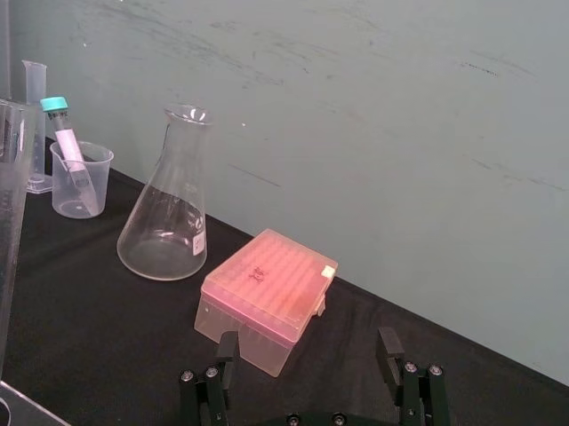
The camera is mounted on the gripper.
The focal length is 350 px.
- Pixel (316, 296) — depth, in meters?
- Somewhere near 0.295m.
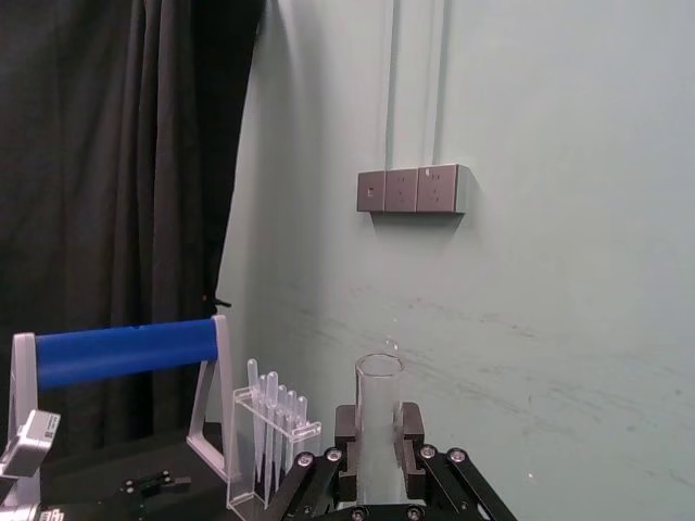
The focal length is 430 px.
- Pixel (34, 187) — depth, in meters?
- Somewhere near 1.092m.
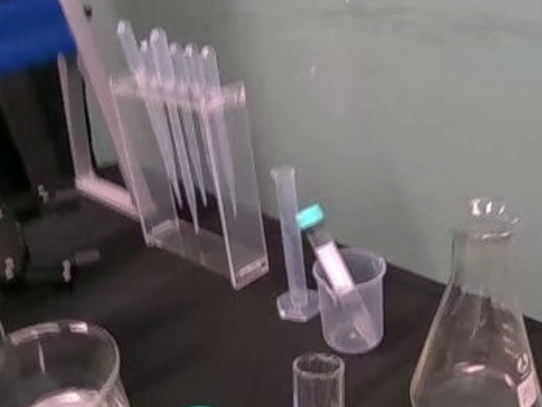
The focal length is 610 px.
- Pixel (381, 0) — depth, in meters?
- Somewhere near 0.827m.
